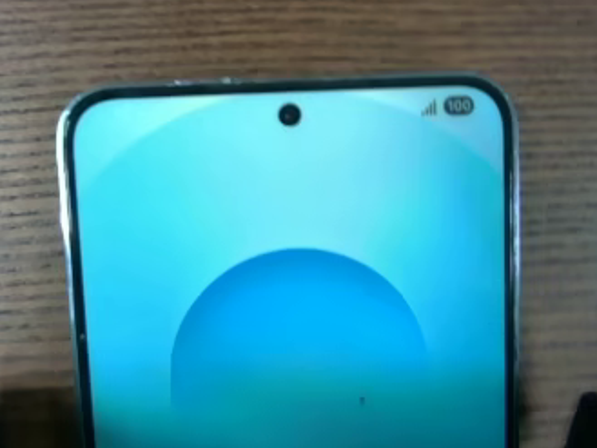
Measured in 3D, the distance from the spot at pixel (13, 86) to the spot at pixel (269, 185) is 4.8 cm.
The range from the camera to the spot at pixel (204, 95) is 9.6 cm.
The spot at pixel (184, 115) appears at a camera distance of 9.5 cm.
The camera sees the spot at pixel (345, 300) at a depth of 9.8 cm.
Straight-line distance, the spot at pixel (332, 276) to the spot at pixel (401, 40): 4.3 cm.
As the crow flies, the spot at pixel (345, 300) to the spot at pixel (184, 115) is 4.0 cm.
